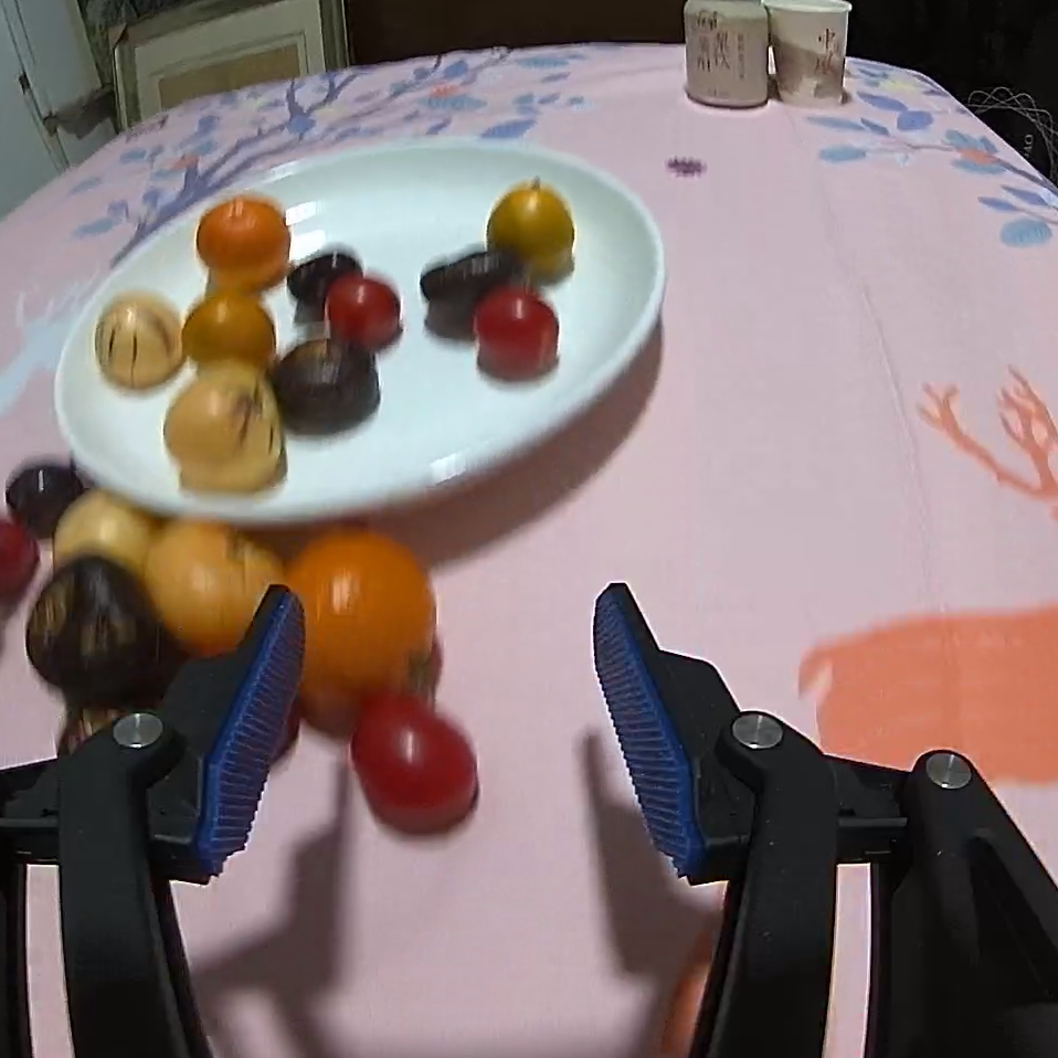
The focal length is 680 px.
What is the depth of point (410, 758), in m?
0.14
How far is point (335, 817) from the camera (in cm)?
15.0
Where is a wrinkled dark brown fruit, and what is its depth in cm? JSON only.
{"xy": [327, 385], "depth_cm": 23.0}
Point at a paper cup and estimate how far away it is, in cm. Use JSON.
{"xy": [806, 31], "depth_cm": 38.8}
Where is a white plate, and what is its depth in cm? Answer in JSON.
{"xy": [406, 205], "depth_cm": 35.2}
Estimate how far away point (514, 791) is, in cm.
14.9
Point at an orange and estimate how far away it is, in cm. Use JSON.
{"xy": [364, 594], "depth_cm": 15.2}
